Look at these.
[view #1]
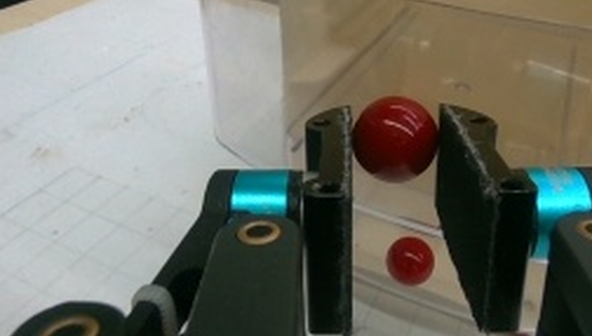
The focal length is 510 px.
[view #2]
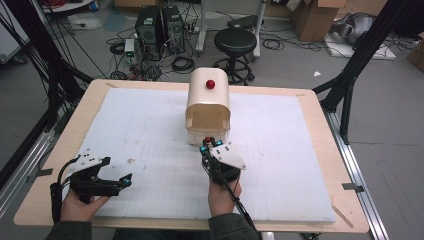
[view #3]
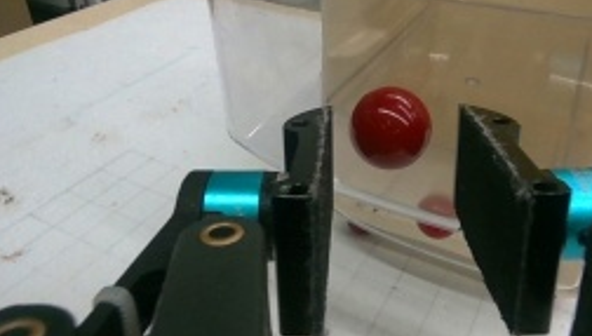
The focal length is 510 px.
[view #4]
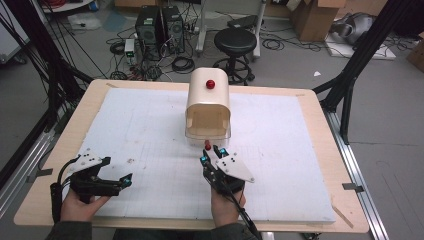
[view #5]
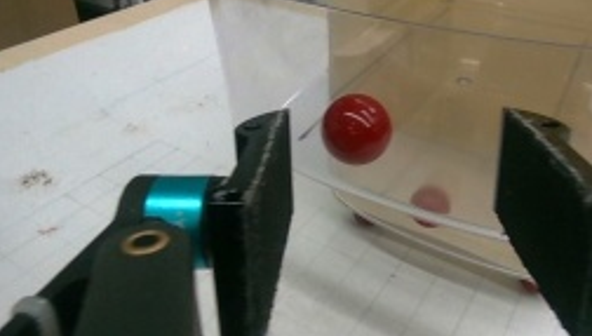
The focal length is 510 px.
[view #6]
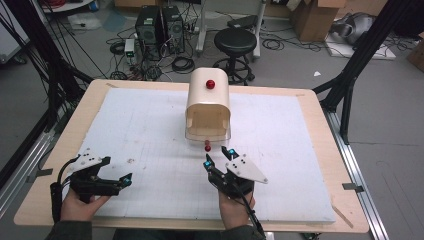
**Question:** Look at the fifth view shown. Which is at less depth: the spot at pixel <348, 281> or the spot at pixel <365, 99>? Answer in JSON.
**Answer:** {"answer": "spot at pixel <365, 99>"}

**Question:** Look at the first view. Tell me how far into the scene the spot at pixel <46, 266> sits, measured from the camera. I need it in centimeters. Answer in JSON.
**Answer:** {"answer_cm": 25.6}

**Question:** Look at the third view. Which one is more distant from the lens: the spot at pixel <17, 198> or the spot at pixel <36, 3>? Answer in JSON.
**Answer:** {"answer": "spot at pixel <36, 3>"}

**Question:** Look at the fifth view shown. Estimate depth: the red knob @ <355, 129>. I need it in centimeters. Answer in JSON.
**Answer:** {"answer_cm": 11.7}

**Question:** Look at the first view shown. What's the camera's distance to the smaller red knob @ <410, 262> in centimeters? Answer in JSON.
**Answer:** {"answer_cm": 17.8}

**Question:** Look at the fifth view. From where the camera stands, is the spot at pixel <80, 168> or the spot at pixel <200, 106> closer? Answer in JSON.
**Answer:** {"answer": "spot at pixel <80, 168>"}

